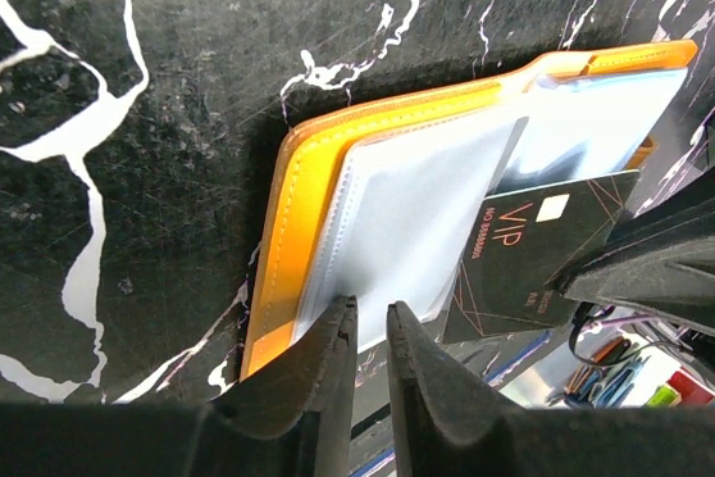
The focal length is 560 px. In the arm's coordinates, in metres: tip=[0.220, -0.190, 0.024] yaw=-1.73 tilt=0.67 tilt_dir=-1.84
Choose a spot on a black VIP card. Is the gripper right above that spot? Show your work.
Black VIP card: at (543, 225)
Going straight down, the gripper lands at: (357, 296)
Error right in the image ≈ 0.065 m
Error up in the image ≈ -0.007 m (measured in the arm's xy plane; from this camera angle, the point appears above the landing spot)
Image right, in the arm's axes = (cos(yaw), sin(yaw)) = (cos(-1.73), sin(-1.73)) = (-0.159, -0.987)
Image up, in the arm's axes = (-sin(yaw), cos(yaw)) = (0.987, -0.159)
Move = error right * image right + error up * image up = 0.065 * (-0.159, -0.987) + (-0.007) * (0.987, -0.159) = (-0.017, -0.063) m
Target = tip + move = (0.220, -0.190) + (-0.017, -0.063) = (0.203, -0.253) m
Distance to move = sqrt((-0.017)^2 + (-0.063)^2) = 0.065 m
Lined up (within 0.02 m)? 0.065 >= 0.02, so no
